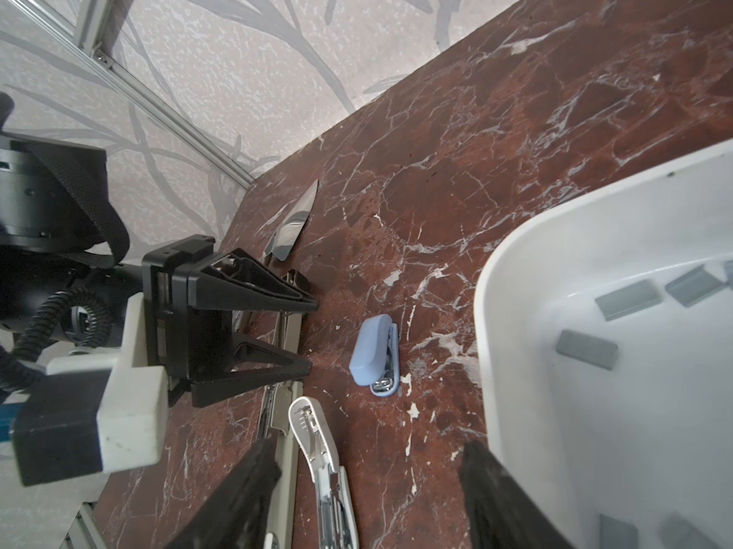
- depth of the white tub seen at (520, 294)
Use centimetres.
= 18.6
- distance from camera to the staples seen at (587, 349) in centimetres?
= 17.8
- Tell me how far into the scene the surface at (341, 447) sits, measured from the camera. Use centimetres.
= 25.9
- distance camera the surface at (706, 124)
Use centimetres.
= 20.1
